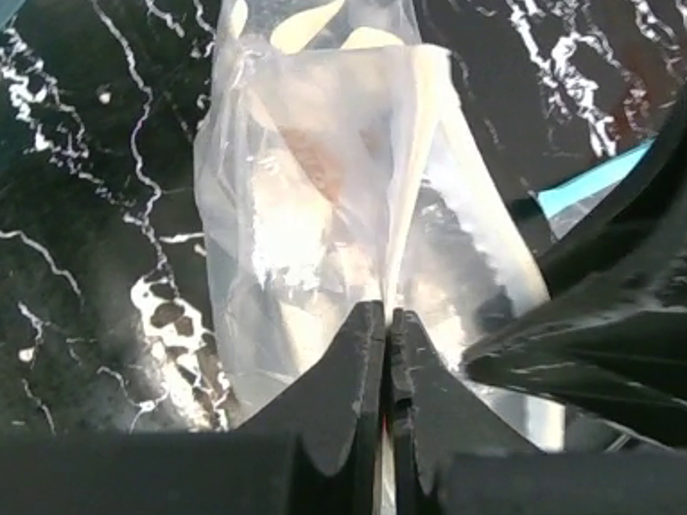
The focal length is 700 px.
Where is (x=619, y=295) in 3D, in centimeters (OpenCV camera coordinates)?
(6.6, 0.9, 16.3)

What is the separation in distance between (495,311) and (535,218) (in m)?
0.251

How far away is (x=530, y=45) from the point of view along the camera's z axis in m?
0.450

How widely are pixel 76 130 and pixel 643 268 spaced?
0.905ft

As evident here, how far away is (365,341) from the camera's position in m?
0.117

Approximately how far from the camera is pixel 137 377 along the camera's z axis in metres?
0.338

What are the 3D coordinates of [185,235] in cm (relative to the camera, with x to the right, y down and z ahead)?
(-7.8, -1.1, 35.4)

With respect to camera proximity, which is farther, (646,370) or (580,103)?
(580,103)

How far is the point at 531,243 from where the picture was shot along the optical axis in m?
0.430

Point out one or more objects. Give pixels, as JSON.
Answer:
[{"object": "zip-top bag", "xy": [307, 157]}]

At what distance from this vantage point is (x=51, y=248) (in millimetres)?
331

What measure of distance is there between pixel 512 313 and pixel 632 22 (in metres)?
0.377

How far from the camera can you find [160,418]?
0.340 metres

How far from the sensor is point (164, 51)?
36.1 cm

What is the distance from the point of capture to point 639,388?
7.30 inches

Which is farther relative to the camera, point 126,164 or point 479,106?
point 479,106

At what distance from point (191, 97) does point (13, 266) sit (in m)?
0.117

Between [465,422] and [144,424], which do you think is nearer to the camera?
[465,422]
